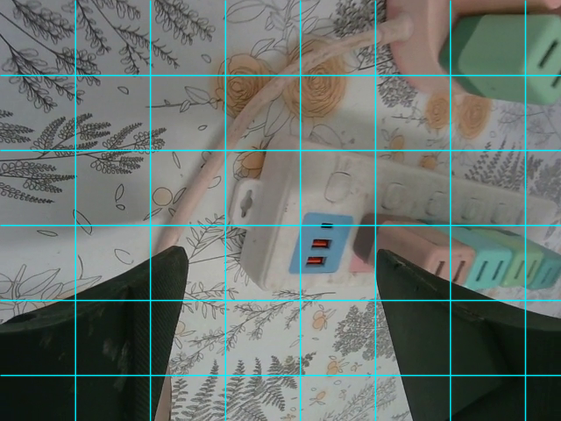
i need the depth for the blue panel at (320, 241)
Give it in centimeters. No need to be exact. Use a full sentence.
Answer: The camera is separated from the blue panel at (320, 241) by 18cm.
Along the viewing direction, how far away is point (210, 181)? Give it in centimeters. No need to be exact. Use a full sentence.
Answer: Point (210, 181) has a depth from the camera of 17cm.
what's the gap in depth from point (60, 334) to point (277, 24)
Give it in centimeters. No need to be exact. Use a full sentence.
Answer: Point (277, 24) is farther from the camera than point (60, 334) by 9cm.
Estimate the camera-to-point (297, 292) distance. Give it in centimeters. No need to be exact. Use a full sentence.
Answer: Seen from the camera, point (297, 292) lies at a depth of 23cm.
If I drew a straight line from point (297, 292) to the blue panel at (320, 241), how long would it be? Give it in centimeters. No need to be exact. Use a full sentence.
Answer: The real-world distance between point (297, 292) and the blue panel at (320, 241) is approximately 6cm.
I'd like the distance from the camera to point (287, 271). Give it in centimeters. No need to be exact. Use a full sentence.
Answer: In camera coordinates, point (287, 271) has a depth of 17cm.
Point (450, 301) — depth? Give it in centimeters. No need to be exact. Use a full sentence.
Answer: Point (450, 301) is at a depth of 9cm.
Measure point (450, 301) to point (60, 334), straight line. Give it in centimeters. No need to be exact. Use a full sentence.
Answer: From point (450, 301) to point (60, 334) it is 9cm.
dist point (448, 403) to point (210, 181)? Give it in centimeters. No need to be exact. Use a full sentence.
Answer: Going straight from point (448, 403) to point (210, 181) covers 13cm.
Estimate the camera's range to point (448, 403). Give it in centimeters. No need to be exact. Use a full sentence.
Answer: Point (448, 403) appears at a camera distance of 8cm.
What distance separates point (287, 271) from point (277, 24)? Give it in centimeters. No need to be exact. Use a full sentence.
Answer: The estimated distance from point (277, 24) to point (287, 271) is 12cm.
